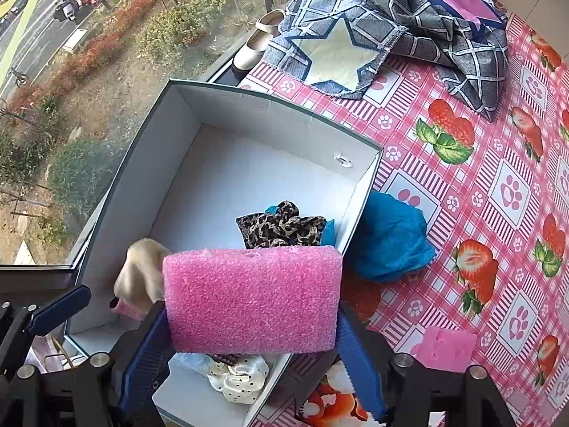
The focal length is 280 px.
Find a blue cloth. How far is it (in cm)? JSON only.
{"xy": [391, 235], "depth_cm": 22.4}
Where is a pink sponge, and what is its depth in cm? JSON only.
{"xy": [253, 298], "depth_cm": 9.8}
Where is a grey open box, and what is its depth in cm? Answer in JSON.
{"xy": [275, 119], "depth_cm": 23.5}
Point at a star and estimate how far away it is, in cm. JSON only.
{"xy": [336, 57], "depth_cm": 27.5}
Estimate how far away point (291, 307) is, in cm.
9.7
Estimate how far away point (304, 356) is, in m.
0.270
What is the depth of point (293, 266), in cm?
9.9
